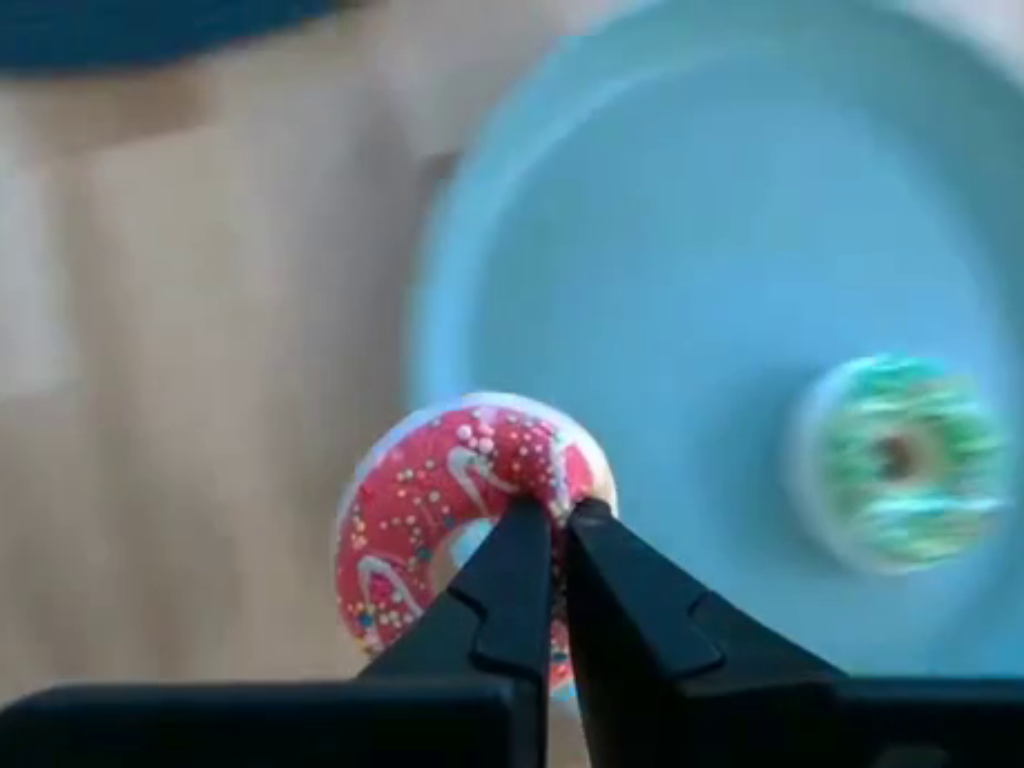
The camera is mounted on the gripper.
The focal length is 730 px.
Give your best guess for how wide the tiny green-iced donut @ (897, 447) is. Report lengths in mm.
~53 millimetres
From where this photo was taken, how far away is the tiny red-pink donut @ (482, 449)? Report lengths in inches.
~4.4 inches
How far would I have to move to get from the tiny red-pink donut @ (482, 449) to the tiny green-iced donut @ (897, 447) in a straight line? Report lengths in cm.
~11.7 centimetres
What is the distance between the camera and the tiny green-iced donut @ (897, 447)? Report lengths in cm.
~17.3 centimetres
